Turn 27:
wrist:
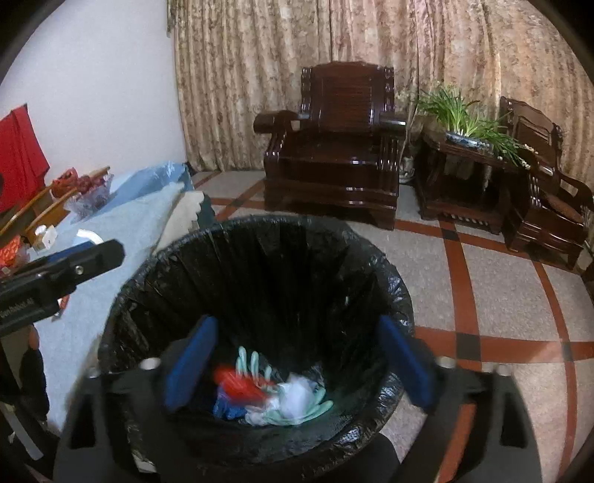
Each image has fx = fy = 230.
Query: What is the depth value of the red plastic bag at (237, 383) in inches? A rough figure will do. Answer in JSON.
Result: {"result_in": 13}
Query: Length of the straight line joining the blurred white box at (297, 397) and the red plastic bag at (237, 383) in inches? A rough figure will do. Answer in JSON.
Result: {"result_in": 4}
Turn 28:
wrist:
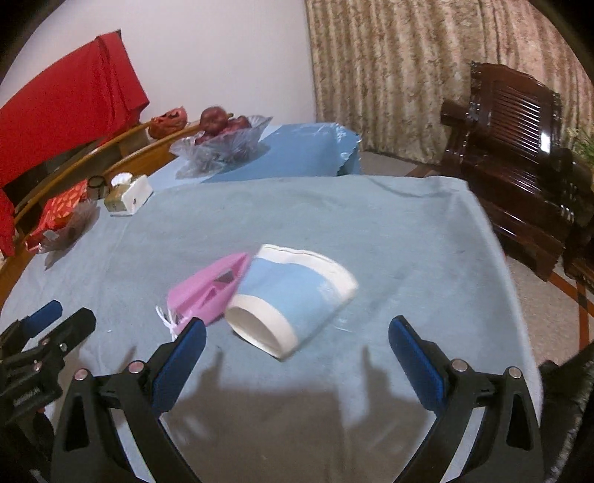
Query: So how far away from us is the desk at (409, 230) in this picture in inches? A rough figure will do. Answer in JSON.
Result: {"result_in": 9}
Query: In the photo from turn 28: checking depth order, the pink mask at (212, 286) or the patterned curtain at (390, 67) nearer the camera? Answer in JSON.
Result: {"result": "pink mask"}
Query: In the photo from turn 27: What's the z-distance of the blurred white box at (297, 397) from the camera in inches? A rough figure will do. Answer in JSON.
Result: {"result_in": 12}
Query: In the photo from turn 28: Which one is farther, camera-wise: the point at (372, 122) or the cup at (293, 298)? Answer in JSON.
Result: {"result": "point at (372, 122)"}
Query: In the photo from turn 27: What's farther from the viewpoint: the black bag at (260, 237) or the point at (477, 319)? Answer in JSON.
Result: {"result": "point at (477, 319)"}
